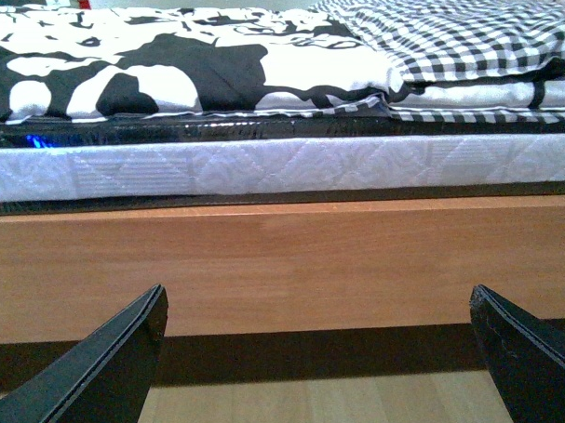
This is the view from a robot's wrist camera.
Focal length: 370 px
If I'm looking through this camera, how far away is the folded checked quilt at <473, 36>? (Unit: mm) Maybe 415 millimetres.
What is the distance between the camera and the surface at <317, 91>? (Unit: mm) Looks like 357 millimetres.
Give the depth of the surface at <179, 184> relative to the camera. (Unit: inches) Approximately 14.3 inches.
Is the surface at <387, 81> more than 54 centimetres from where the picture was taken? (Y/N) N.
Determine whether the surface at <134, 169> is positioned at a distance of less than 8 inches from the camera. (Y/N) N.
